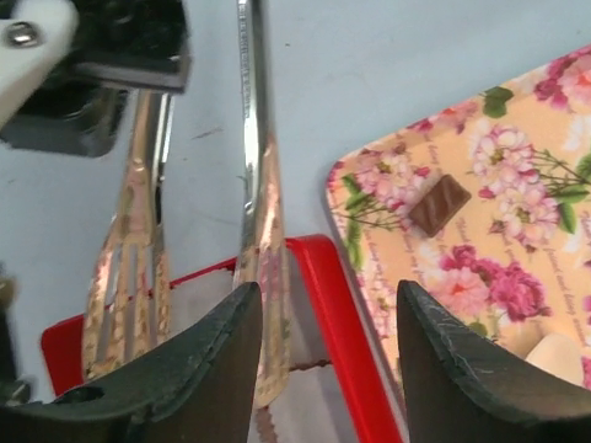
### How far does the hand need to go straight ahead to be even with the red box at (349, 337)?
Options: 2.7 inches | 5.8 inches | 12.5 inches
2.7 inches

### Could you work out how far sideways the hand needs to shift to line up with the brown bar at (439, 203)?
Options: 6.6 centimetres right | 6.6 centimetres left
6.6 centimetres right

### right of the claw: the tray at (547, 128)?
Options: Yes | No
Yes

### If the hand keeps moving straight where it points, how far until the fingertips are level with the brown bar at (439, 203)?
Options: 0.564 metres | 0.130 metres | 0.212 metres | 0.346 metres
0.130 metres

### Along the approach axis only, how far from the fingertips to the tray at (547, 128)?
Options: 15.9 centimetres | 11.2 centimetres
15.9 centimetres

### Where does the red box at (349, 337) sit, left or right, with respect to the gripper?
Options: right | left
right

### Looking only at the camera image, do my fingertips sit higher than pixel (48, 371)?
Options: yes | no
yes

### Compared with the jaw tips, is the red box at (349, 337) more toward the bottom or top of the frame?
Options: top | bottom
bottom

